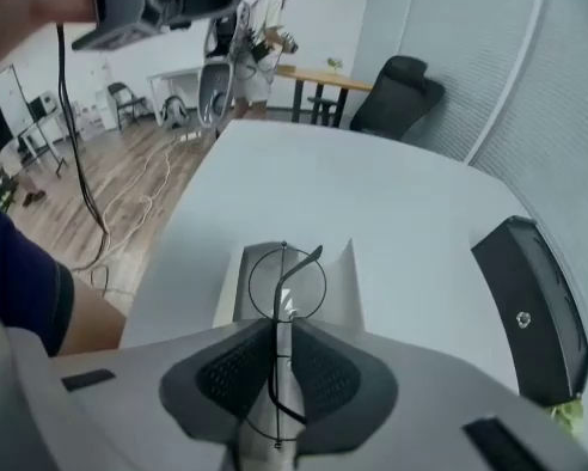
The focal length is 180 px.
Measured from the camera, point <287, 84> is 227 cm away.
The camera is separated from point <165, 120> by 195 cm.
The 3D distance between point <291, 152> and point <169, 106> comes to 294 cm.
